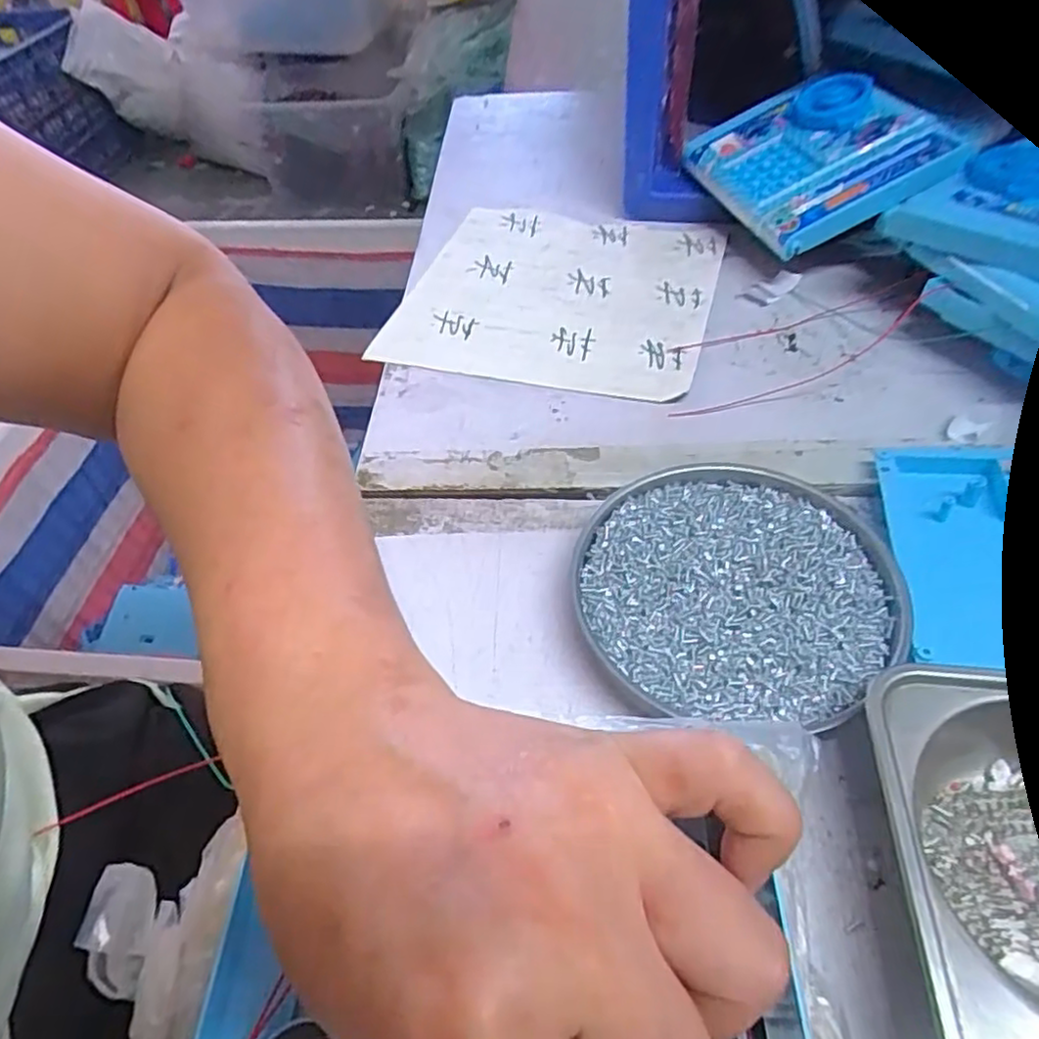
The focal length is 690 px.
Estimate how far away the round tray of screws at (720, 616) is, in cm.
30.4
